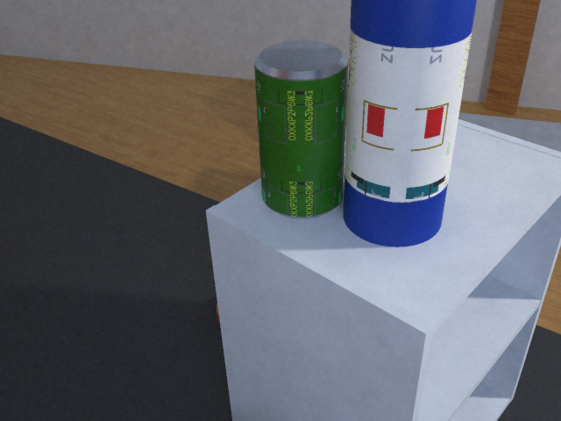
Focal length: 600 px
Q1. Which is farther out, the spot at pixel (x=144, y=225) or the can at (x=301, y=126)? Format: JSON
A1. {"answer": "spot at pixel (x=144, y=225)"}

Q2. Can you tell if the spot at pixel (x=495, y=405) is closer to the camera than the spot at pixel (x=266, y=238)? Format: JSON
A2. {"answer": false}

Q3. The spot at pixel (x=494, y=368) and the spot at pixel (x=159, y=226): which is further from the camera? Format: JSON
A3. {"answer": "spot at pixel (x=159, y=226)"}

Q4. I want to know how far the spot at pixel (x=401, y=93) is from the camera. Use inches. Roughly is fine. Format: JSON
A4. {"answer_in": 15}

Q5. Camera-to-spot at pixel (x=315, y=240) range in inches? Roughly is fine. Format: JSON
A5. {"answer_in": 18}

